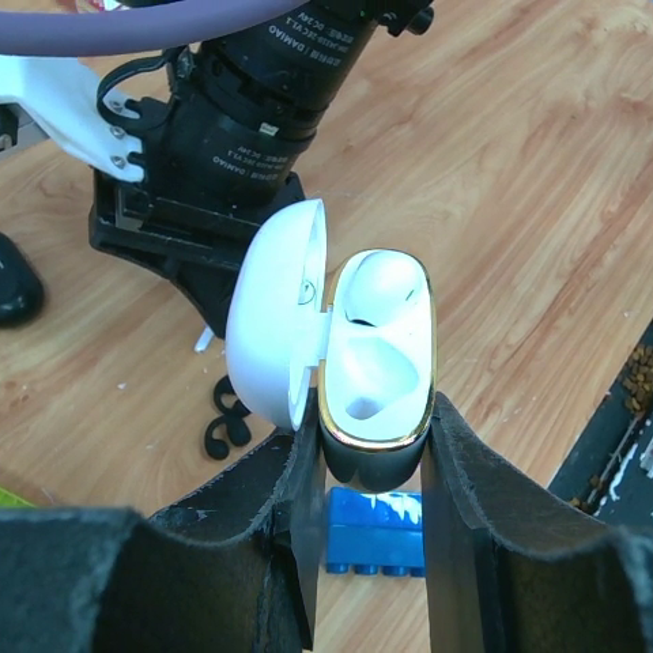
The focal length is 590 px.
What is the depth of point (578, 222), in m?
0.472
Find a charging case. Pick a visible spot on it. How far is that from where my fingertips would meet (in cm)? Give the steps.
Where the fingertips would meet: at (376, 401), depth ≈ 14.9 cm
Charging case: at (348, 329), depth ≈ 11.8 cm
Forward = object depth − fingertip depth = 11.8 − 14.9 = -3.1 cm
Right of the fingertips ≈ -0.5 cm
Down from the fingertips ≈ -1.8 cm
Straight-line distance = √(forward² + right² + down²) = √((-3.1)² + (-0.5)² + (-1.8)²) = 3.6 cm
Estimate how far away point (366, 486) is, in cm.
11.5
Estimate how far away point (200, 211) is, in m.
0.249
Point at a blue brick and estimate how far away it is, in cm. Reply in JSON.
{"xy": [373, 520], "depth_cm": 31.2}
